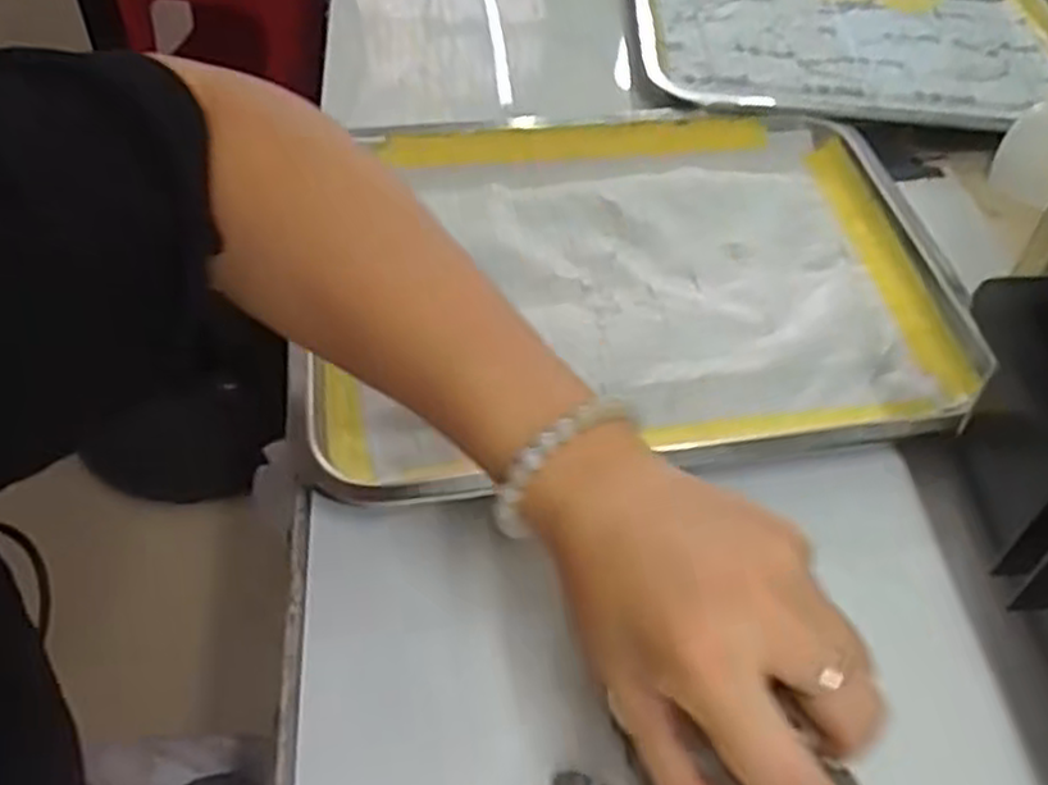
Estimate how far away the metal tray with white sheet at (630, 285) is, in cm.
49.5
